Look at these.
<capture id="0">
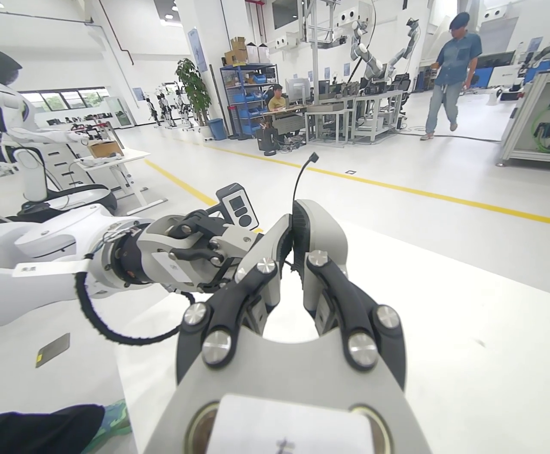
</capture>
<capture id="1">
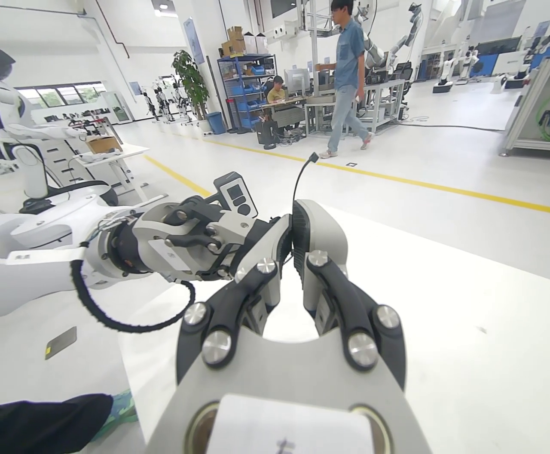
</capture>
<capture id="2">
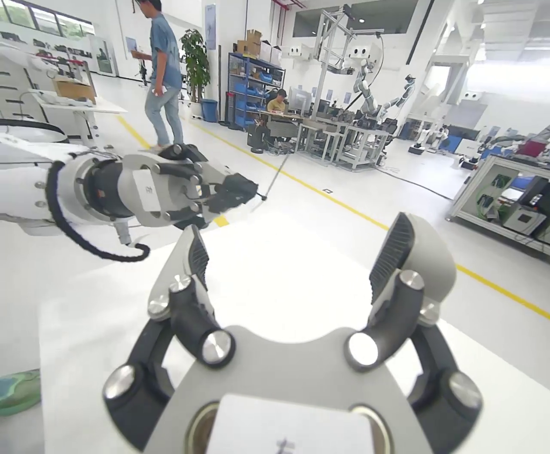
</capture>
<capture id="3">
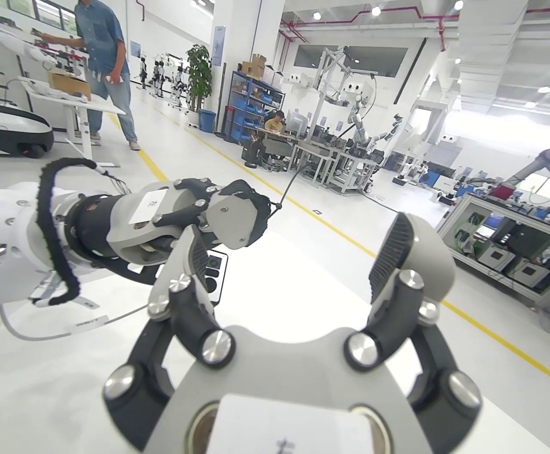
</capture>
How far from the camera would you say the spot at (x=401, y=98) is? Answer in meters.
Along the camera's viewing axis, the spot at (x=401, y=98) is 5.26 m out.
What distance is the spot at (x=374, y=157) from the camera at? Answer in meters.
The spot at (x=374, y=157) sits 4.37 m from the camera.
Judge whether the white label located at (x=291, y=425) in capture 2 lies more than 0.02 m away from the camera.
Yep
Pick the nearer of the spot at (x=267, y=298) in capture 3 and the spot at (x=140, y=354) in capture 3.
Between the spot at (x=140, y=354) in capture 3 and the spot at (x=267, y=298) in capture 3, the nearer to the camera turns out to be the spot at (x=140, y=354) in capture 3.
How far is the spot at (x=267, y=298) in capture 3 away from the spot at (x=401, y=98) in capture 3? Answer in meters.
The spot at (x=401, y=98) in capture 3 lies at a distance from the spot at (x=267, y=298) in capture 3 of about 6.61 m.
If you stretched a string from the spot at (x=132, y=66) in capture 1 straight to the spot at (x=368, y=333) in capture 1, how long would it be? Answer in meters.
A straight line from the spot at (x=132, y=66) in capture 1 to the spot at (x=368, y=333) in capture 1 would be 8.07 m long.
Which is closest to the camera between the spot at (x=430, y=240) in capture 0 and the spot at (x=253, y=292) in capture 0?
Between the spot at (x=430, y=240) in capture 0 and the spot at (x=253, y=292) in capture 0, the one more in the foreground is the spot at (x=253, y=292) in capture 0.
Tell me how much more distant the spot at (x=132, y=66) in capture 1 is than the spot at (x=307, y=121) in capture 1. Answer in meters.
The distance from the camera to the spot at (x=132, y=66) in capture 1 minus the distance to the spot at (x=307, y=121) in capture 1 comes out to 1.52 m.
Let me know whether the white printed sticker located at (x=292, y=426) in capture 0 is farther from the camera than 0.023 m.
Yep
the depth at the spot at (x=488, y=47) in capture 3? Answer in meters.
The estimated depth of the spot at (x=488, y=47) in capture 3 from the camera is 3.35 m.
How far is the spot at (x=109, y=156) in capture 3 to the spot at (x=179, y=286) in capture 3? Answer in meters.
The Euclidean distance from the spot at (x=109, y=156) in capture 3 to the spot at (x=179, y=286) in capture 3 measures 3.10 m.
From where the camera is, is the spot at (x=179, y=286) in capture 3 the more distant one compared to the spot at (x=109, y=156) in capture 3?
Nope
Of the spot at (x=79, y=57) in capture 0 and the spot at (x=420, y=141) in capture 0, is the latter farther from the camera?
Nope
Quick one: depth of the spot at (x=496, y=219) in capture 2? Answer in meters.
The distance between the camera and the spot at (x=496, y=219) in capture 2 comes out to 2.39 m.
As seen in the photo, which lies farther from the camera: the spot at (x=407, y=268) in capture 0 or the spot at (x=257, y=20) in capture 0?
Seen from the camera, of the spot at (x=407, y=268) in capture 0 and the spot at (x=257, y=20) in capture 0 the further one is the spot at (x=257, y=20) in capture 0.
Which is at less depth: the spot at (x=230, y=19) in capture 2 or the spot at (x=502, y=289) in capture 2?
Of the spot at (x=230, y=19) in capture 2 and the spot at (x=502, y=289) in capture 2, nearest the camera position is the spot at (x=502, y=289) in capture 2.
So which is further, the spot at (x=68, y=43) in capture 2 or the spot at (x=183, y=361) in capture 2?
Out of the spot at (x=68, y=43) in capture 2 and the spot at (x=183, y=361) in capture 2, the one further from the camera is the spot at (x=68, y=43) in capture 2.
